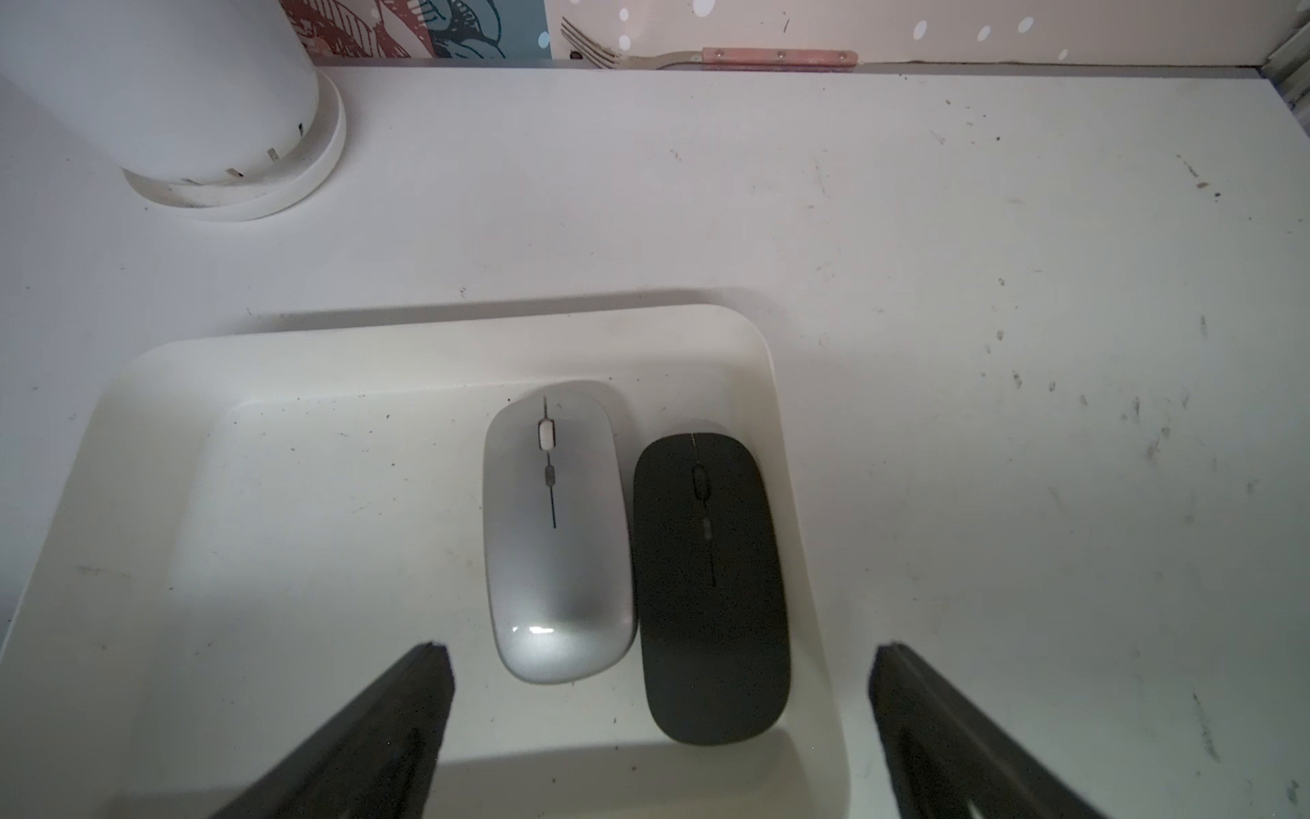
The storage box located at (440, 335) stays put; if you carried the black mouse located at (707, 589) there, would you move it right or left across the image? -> left
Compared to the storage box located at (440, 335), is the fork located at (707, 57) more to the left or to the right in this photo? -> right
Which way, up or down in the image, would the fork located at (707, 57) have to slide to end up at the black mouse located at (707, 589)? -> down
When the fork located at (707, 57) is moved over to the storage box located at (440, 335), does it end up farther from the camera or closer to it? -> closer
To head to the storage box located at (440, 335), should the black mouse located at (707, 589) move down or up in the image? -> up
